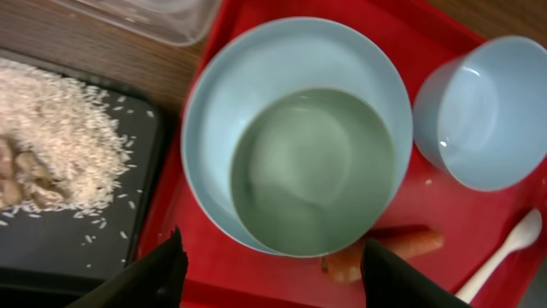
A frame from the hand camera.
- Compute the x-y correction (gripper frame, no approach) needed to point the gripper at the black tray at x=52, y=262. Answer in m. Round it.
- left by 0.17m, then down by 0.09m
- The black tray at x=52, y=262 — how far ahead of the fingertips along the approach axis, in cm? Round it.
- approximately 8cm
